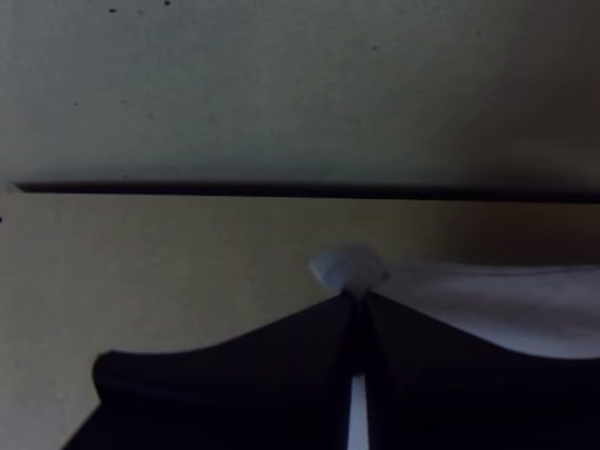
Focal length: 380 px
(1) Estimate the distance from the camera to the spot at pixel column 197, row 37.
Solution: about 6.1 in
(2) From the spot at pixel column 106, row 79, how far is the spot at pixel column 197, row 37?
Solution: about 2.6 in
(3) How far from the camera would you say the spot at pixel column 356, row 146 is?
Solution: about 8.7 in
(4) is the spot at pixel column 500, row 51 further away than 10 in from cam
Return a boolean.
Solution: false
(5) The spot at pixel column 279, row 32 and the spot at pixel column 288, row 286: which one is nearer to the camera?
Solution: the spot at pixel column 279, row 32
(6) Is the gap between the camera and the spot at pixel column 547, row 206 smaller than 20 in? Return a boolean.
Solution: true
